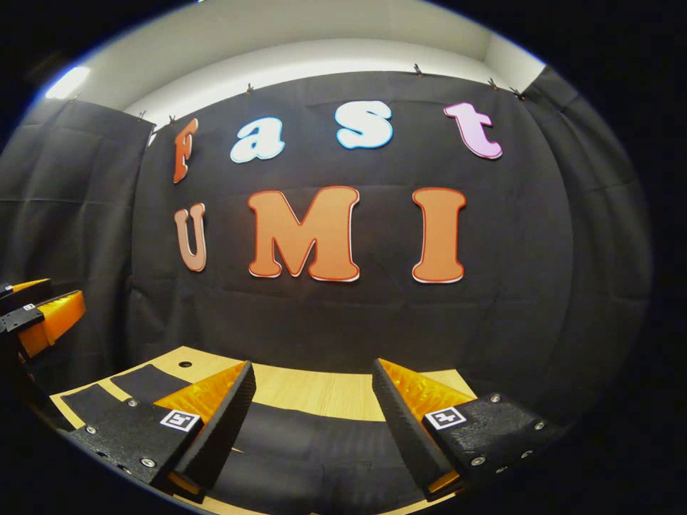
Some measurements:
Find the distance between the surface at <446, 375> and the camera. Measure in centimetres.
The surface at <446, 375> sits about 62.0 centimetres away.
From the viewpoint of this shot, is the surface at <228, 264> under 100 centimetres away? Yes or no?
yes
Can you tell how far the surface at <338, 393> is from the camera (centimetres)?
57.4 centimetres from the camera.
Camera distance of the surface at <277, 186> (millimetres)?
Around 650 millimetres.
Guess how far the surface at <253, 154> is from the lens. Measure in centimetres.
Depth: 67.2 centimetres.
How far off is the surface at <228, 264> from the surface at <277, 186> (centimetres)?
Somewhere around 32.6 centimetres.
